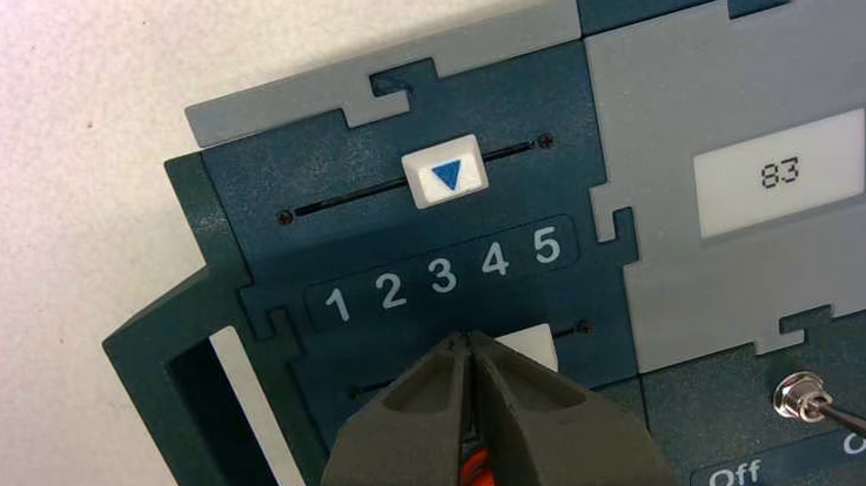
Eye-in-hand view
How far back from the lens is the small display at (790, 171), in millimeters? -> 141
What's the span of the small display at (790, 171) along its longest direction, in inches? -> 1.9
